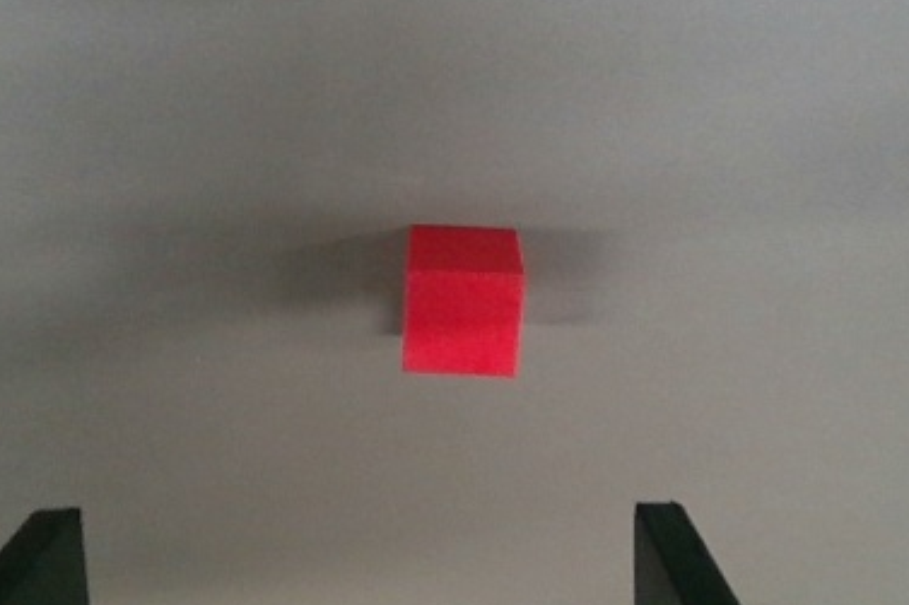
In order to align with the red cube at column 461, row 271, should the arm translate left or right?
right
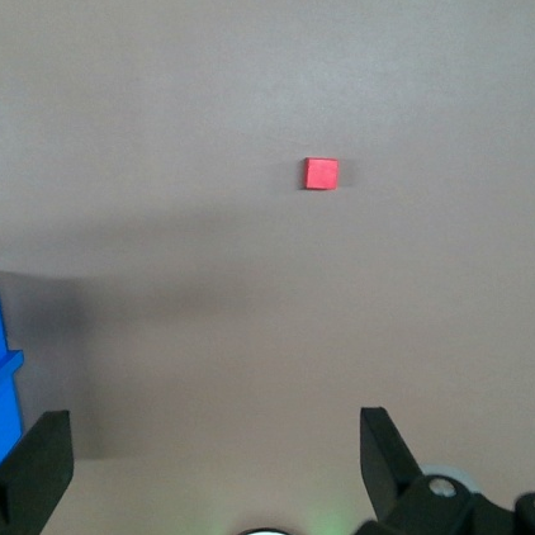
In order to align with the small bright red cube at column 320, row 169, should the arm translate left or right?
right
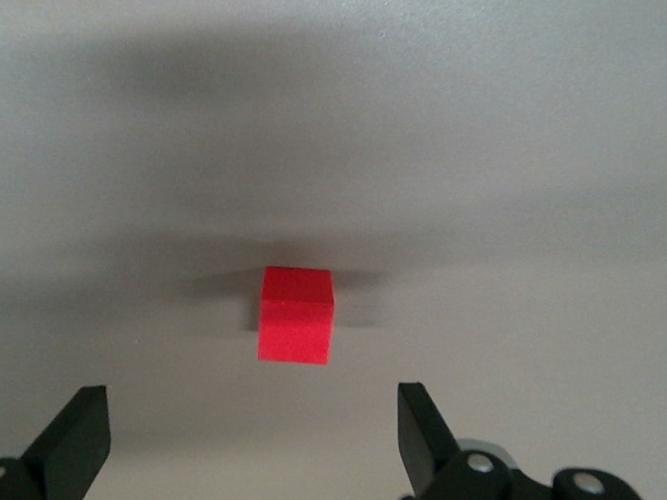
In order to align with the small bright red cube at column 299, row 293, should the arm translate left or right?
right
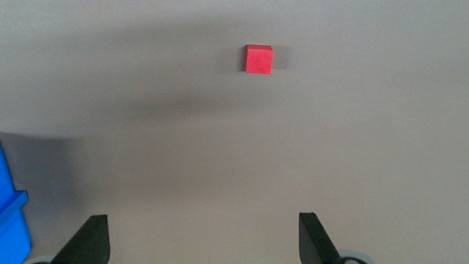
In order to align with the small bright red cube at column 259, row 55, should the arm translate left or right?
right
